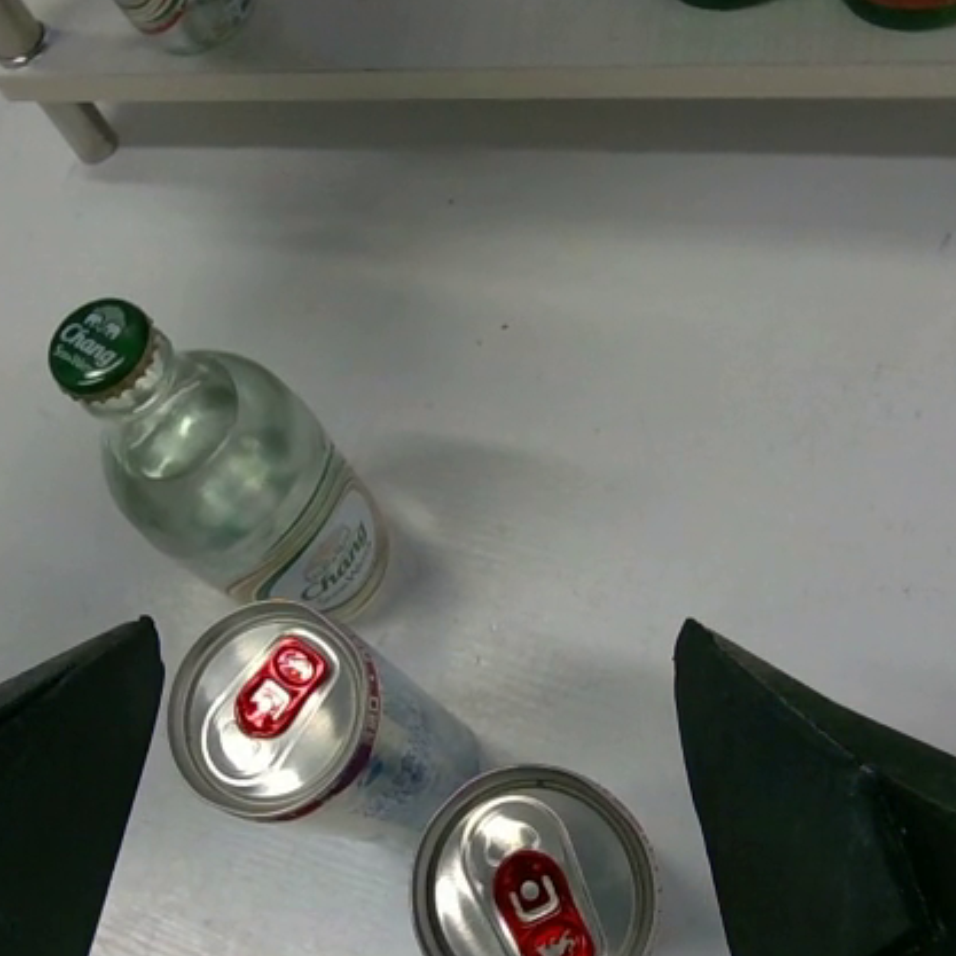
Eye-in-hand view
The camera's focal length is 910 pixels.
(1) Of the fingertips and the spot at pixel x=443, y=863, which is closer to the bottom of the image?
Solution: The spot at pixel x=443, y=863
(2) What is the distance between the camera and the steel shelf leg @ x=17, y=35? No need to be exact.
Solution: 0.42 m
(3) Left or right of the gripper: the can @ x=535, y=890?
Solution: Right
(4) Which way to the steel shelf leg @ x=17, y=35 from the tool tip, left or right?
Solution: Left
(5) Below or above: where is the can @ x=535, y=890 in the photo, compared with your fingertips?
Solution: Below
